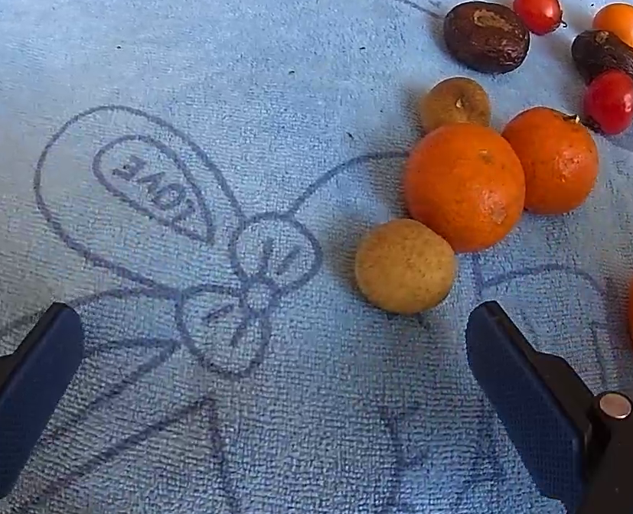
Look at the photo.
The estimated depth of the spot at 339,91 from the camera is 16.9 cm.
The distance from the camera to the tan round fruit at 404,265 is 11.8 cm.
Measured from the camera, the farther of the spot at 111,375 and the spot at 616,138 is the spot at 616,138.
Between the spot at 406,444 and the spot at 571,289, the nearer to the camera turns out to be the spot at 406,444.
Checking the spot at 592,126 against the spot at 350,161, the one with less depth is the spot at 350,161.
